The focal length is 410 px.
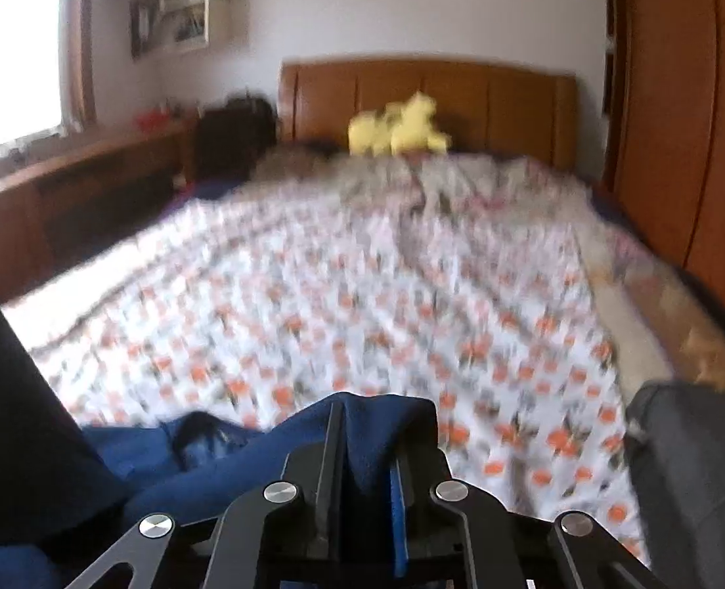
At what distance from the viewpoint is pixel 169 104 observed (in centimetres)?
212.5

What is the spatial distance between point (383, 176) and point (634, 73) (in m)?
1.100

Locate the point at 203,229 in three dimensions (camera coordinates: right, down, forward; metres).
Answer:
(-0.416, -0.173, 0.997)

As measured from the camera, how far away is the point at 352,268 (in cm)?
81.6

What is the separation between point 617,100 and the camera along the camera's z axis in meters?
1.227

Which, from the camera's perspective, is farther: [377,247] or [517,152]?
[517,152]

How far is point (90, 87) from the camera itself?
5.138 feet

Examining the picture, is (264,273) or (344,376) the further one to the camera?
(264,273)

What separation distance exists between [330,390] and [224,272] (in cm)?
43.1

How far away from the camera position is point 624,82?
3.844 feet

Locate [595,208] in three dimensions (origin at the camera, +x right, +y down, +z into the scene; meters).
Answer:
(0.804, -0.306, 1.215)

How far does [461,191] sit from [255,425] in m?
1.180

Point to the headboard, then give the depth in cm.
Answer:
(432, 92), 174.0 cm

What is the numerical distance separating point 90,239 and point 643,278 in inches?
72.20

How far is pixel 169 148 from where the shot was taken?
1775 mm

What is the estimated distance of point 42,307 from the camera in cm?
68.9

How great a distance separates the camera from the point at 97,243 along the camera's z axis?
4.609ft

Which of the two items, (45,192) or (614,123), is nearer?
(45,192)
